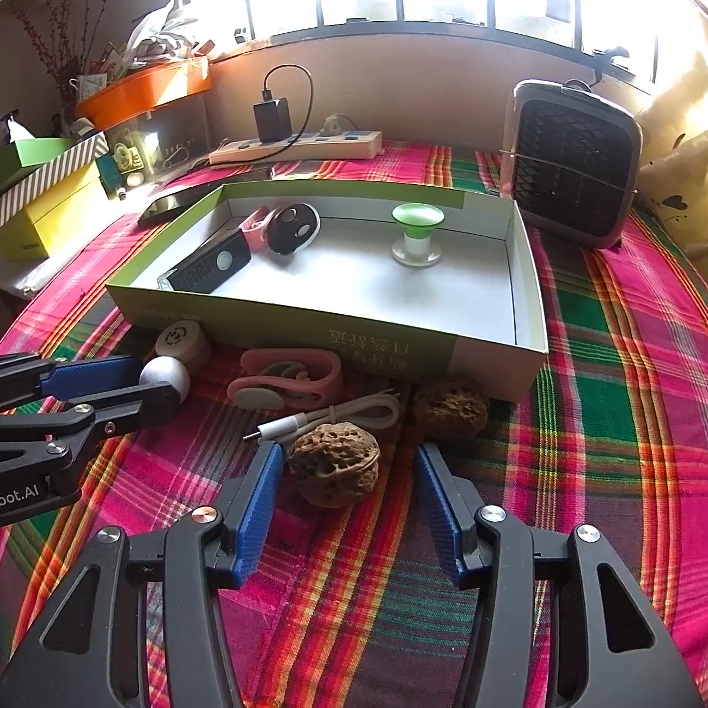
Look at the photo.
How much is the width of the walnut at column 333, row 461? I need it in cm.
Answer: 2.9 cm
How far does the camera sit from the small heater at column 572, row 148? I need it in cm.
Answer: 16.6 cm
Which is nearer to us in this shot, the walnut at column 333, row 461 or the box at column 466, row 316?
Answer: the walnut
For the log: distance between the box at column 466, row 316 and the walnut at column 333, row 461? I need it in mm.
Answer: 112 mm
